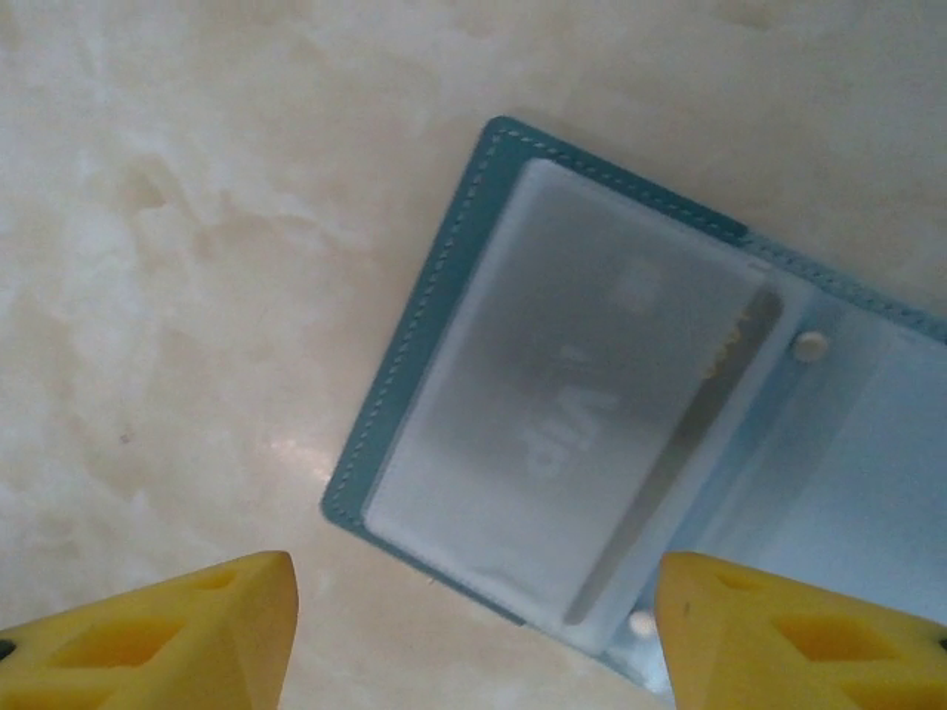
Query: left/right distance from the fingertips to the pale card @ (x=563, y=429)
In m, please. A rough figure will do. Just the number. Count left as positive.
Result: -0.02
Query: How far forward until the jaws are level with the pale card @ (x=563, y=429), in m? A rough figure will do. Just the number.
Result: 0.04
